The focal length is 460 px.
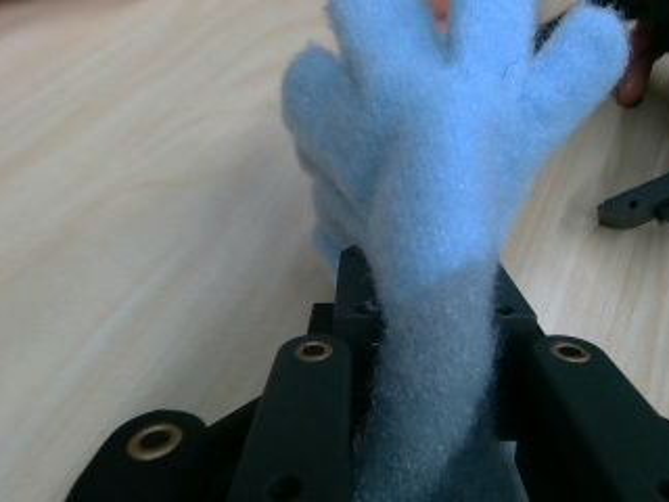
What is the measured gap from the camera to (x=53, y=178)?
0.15m

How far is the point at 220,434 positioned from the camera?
0.218ft

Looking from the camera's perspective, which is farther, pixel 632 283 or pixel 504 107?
pixel 632 283

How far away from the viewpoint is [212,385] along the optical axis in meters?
0.13

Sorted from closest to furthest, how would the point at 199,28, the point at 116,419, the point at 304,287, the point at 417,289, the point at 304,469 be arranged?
the point at 304,469
the point at 417,289
the point at 116,419
the point at 304,287
the point at 199,28

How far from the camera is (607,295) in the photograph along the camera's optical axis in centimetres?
16.9

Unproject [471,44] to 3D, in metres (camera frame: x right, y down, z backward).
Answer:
(0.027, -0.041, -0.088)

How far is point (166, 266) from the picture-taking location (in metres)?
0.15

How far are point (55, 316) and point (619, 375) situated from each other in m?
0.14

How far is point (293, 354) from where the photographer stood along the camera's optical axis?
7.3 cm

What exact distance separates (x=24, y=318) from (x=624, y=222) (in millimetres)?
205

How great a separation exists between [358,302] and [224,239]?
0.08 m

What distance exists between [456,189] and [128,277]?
0.11m

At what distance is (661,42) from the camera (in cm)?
19.6

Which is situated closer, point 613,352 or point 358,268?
point 358,268

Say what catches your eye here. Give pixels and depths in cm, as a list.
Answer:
- fluffy blue glove (444, 157): 8.1 cm

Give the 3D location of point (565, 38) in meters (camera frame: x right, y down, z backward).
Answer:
(0.048, -0.045, -0.091)

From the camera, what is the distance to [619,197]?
0.16m
